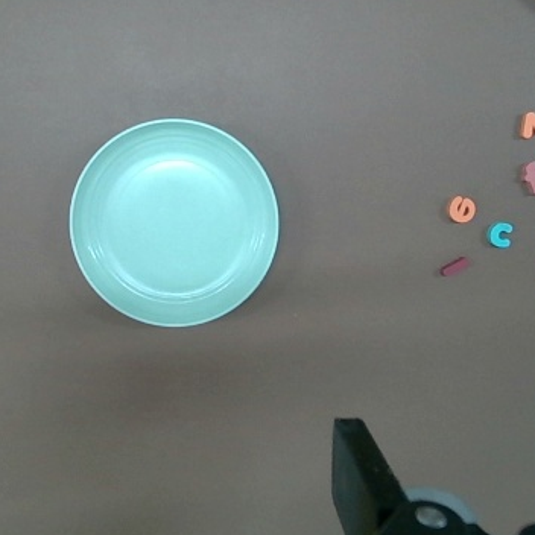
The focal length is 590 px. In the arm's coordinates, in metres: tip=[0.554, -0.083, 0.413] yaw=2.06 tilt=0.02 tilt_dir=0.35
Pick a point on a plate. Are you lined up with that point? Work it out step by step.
Plate: pixel (174, 202)
Where the gripper would land: (189, 226)
Offset right in the image ≈ -0.014 m
Offset up in the image ≈ 0.023 m
Image right, in the arm's axes = (cos(yaw), sin(yaw)) = (cos(2.06), sin(2.06)) = (-0.470, 0.883)
Image up, in the arm's axes = (-sin(yaw), cos(yaw)) = (-0.883, -0.470)
Move = offset right × image right + offset up × image up = -0.014 × (-0.470, 0.883) + 0.023 × (-0.883, -0.470) = (-0.014, -0.023) m
Goal = tip + move = (0.554, -0.083) + (-0.014, -0.023) = (0.540, -0.106) m
Length of the move = √((-0.014)² + (-0.023)²) = 0.027 m
Lined up (within 0.02 m)? 0.027 ≥ 0.02, so no
